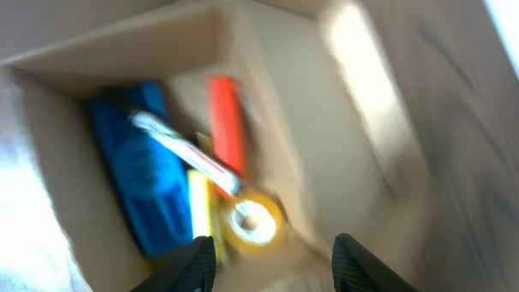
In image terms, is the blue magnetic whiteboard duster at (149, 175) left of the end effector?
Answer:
Yes.
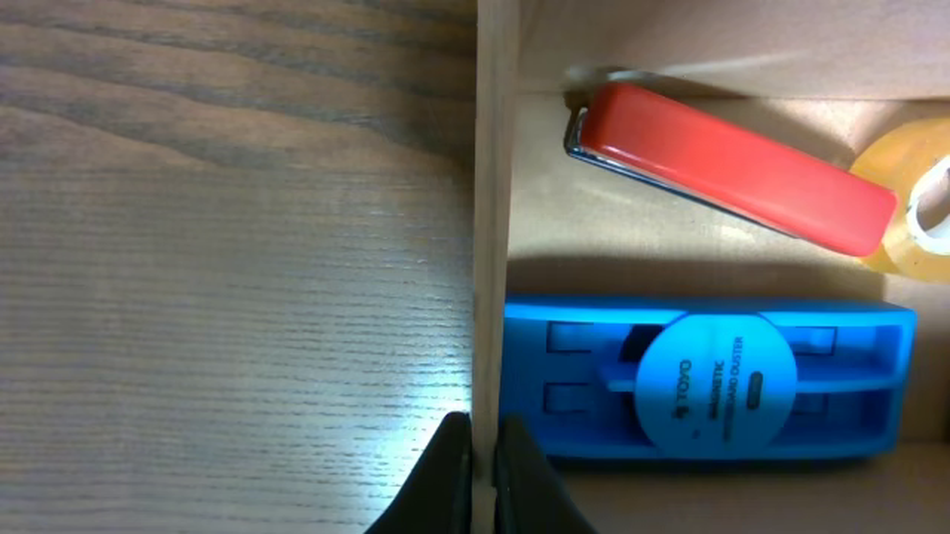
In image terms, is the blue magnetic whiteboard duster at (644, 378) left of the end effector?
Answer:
No.
